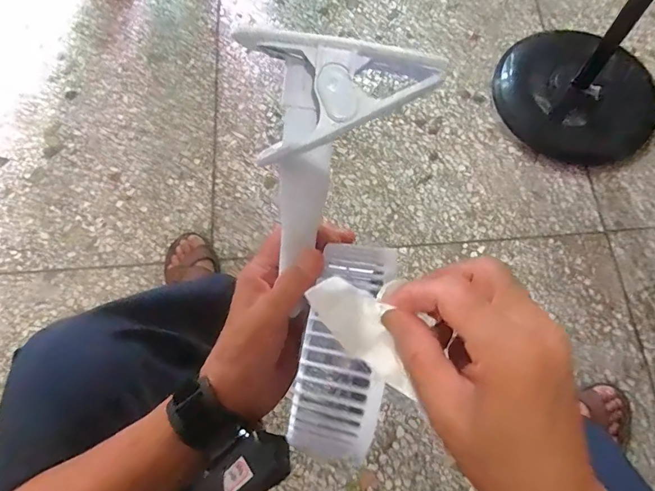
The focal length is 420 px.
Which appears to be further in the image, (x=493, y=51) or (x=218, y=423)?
(x=493, y=51)

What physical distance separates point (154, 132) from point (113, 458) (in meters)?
0.910

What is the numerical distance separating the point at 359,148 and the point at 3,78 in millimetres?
1584

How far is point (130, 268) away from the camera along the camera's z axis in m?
0.920

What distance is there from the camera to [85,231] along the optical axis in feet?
3.183

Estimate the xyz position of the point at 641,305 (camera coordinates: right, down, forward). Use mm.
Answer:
(617, 117, 827)

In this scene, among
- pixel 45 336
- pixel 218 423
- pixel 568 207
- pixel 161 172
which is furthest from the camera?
pixel 161 172

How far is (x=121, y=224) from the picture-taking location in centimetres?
97.0

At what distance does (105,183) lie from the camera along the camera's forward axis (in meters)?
1.001

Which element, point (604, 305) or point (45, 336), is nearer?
point (45, 336)

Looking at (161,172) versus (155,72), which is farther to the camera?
(155,72)

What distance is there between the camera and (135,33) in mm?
1176

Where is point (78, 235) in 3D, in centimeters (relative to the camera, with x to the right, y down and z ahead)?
(-57.1, -2.4, 96.6)

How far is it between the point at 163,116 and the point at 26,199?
0.377 metres

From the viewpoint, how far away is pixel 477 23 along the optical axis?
3.665ft

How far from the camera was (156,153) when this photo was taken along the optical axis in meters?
1.023

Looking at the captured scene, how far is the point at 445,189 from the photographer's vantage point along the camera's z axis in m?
0.943

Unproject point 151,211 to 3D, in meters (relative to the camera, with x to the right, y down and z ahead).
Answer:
(-0.403, -0.078, 0.968)

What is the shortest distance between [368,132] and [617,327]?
2.163ft

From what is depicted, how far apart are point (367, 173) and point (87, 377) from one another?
0.729 meters

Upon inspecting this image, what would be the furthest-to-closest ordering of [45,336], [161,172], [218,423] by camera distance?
[161,172], [45,336], [218,423]

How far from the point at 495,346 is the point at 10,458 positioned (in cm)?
39.3

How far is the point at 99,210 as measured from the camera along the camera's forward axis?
0.986 m
